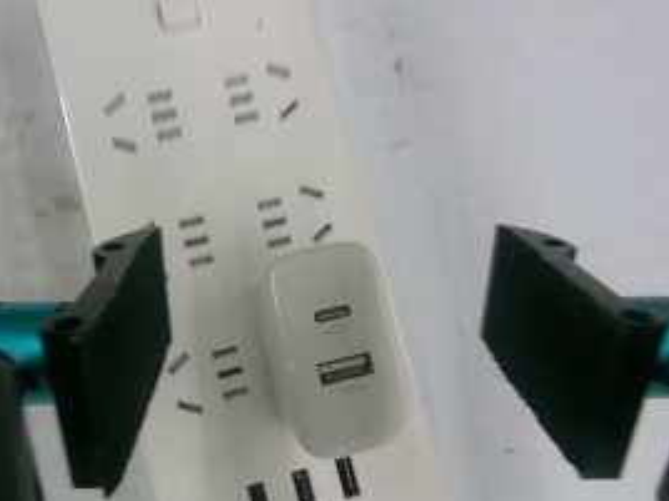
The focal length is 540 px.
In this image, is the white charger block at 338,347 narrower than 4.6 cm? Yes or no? Yes
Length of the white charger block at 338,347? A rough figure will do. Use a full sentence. Physically, the white charger block at 338,347 is about 6 cm in length.
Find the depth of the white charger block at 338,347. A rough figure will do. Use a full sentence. The camera is separated from the white charger block at 338,347 by 16 cm.
